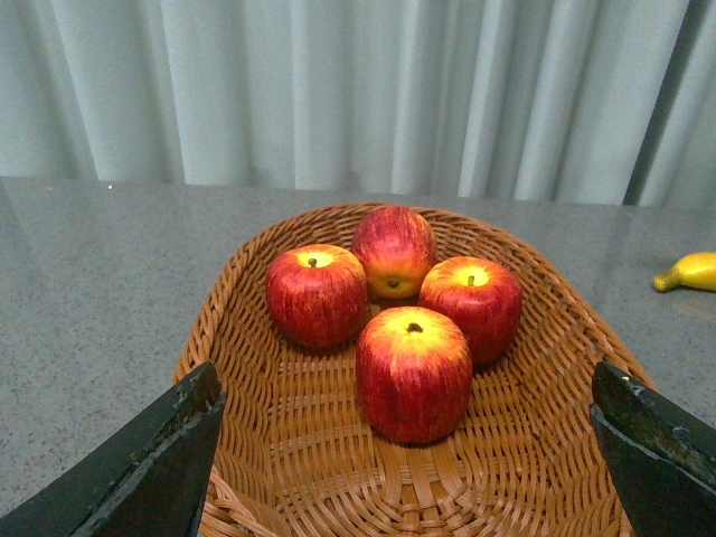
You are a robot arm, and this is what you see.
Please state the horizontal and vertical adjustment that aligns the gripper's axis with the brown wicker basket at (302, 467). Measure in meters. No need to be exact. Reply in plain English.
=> The alignment correction needed for the brown wicker basket at (302, 467) in the gripper frame is 0.04 m to the left and 0.14 m down.
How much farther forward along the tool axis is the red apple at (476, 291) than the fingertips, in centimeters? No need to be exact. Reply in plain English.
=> In the gripper's forward direction, the gap from the tips to the red apple at (476, 291) measures 16 cm.
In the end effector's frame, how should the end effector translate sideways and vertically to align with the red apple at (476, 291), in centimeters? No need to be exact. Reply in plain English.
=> Aligning the claw with the red apple at (476, 291) in gripper coordinates takes 7 cm to the right and 8 cm down.
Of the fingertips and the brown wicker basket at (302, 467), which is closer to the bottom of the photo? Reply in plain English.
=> The brown wicker basket at (302, 467) is nearer the bottom of the photo than the fingertips.
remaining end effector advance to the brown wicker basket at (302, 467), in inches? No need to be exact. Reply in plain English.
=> Only counting the approach direction, the brown wicker basket at (302, 467) is forward of the fingertip plane by 3 in.
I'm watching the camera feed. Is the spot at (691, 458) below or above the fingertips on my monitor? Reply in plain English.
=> The spot at (691, 458) appears below the fingertips in the image.
